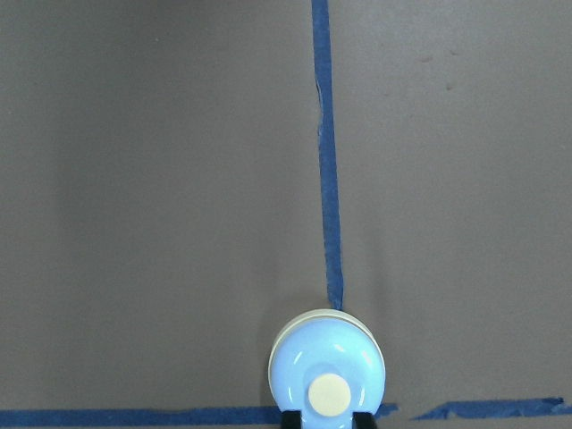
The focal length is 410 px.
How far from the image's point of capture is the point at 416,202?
23.8cm

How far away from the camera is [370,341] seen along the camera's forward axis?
213 mm

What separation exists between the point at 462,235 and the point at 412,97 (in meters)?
0.085

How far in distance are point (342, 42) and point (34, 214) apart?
0.209m

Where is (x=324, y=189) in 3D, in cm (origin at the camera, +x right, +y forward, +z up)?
(2.2, 24.0, 1.4)

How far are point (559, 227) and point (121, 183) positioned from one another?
25.4 centimetres

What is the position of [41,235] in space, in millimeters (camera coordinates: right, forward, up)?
(-145, 244, -13)

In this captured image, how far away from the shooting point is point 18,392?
0.239 metres

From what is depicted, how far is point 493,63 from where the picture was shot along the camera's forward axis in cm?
24.1

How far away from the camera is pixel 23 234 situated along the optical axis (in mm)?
244

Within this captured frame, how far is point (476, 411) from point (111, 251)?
0.745 ft

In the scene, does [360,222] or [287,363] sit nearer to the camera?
[287,363]

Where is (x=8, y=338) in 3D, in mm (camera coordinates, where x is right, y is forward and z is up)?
(-163, 241, -73)

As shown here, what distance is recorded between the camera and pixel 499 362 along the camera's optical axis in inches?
9.11

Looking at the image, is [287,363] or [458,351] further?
[458,351]

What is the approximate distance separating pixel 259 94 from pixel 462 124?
0.120m

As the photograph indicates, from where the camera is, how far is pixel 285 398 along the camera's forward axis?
7.95 inches

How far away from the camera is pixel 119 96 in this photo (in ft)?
0.812

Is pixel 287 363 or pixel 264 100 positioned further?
pixel 264 100

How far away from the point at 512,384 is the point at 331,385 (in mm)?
114

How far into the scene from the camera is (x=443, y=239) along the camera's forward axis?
0.236 m
